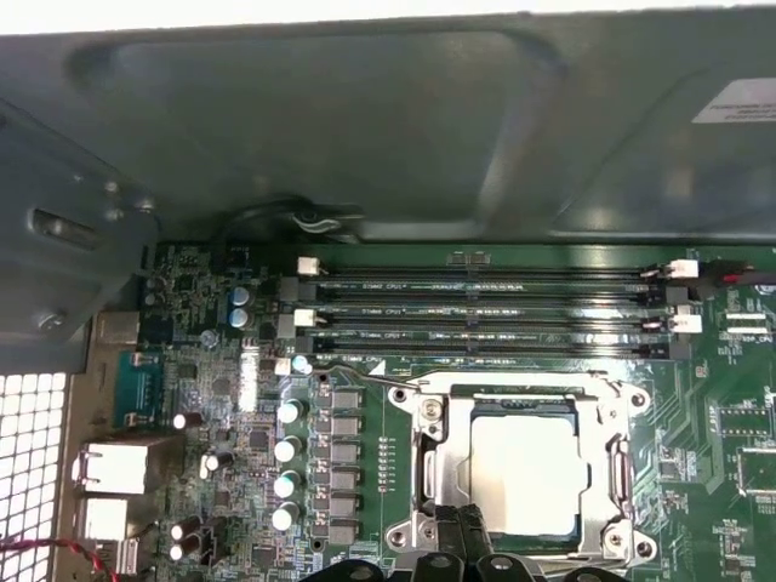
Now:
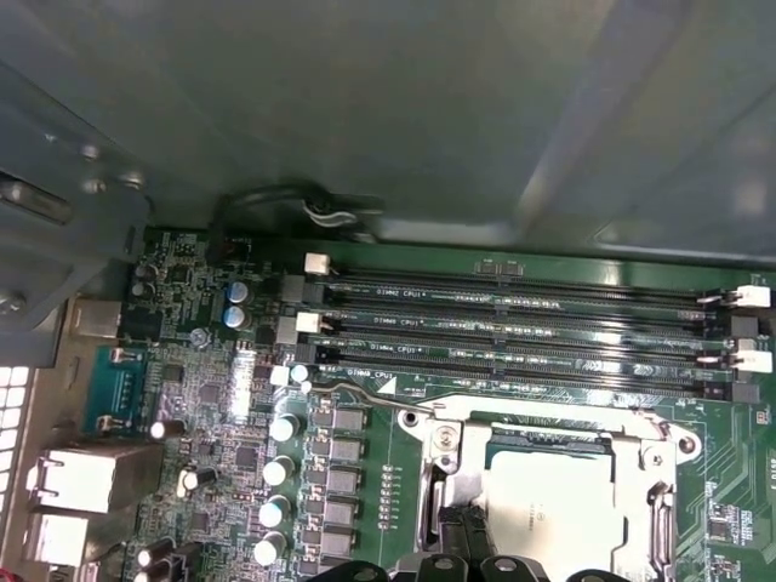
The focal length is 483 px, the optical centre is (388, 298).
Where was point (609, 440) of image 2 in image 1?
[572, 401]
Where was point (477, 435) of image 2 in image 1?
[459, 406]
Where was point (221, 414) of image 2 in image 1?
[233, 404]
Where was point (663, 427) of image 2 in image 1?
[617, 386]
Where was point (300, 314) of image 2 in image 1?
[296, 311]
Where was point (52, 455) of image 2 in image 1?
[91, 448]
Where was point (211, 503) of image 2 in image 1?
[231, 482]
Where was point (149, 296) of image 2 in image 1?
[160, 305]
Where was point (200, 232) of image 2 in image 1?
[202, 244]
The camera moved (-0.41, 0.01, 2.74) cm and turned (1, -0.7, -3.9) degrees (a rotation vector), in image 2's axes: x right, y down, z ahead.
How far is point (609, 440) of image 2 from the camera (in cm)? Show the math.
Same point in image 1: (572, 401)
Lens distortion: small
Corrected for the turn = (572, 401) rotated by (-1, 0.7, 3.9) degrees = (572, 423)
Shift in x = 572 - 609 = -37 px
Pixels from centre = 572 - 388 = 184 px
Depth = (focal length * move right - pixels from centre * move ahead) / shift = (483 * (-0.41) - 184 * 2.74) / (-37) = (-198.03 - 504.16) / (-37) = -702.19 / (-37) = 19.0 cm
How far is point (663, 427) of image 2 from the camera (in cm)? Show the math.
Same point in image 1: (617, 386)
Lens distortion: small
Corrected for the turn = (617, 386) rotated by (-1, 0.7, 3.9) degrees = (618, 411)
Shift in x = 618 - 663 = -45 px
Pixels from centre = 618 - 388 = 230 px
Depth = (focal length * move right - pixels from centre * move ahead) / shift = (483 * (-0.41) - 230 * 2.74) / (-45) = (-198.03 - 630.2) / (-45) = -828.23 / (-45) = 18.4 cm
